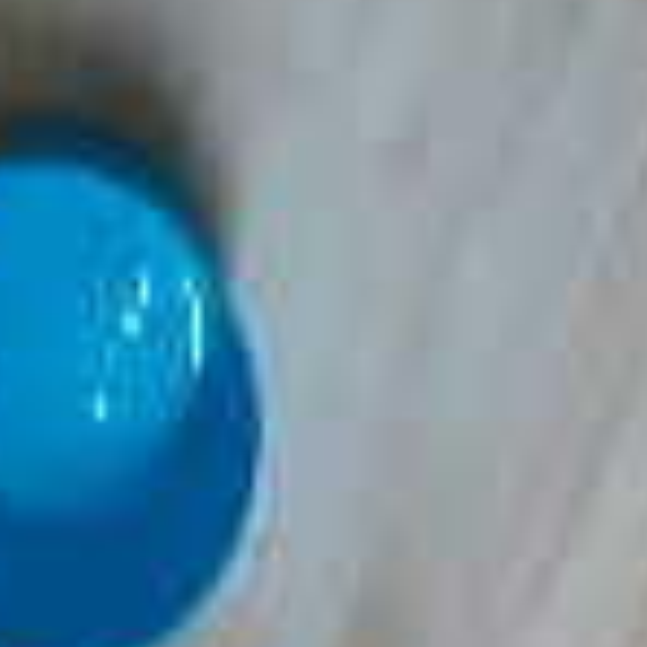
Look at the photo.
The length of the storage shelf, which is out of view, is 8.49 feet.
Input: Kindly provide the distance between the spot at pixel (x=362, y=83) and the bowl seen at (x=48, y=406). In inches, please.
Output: 5.1in.
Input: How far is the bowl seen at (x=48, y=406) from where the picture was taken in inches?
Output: 13.8in.
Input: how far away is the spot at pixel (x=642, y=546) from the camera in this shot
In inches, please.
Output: 15.1in.
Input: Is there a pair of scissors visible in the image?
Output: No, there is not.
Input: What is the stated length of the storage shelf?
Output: 8.49 feet.
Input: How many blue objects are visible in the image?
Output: One.
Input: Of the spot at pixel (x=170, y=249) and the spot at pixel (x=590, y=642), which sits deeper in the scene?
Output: The spot at pixel (x=590, y=642).
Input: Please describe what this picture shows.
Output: The picture shows a shiny, rounded blue object, partly cut off at the left edge, resting on a pale surface with a streaked, wood-like pattern.
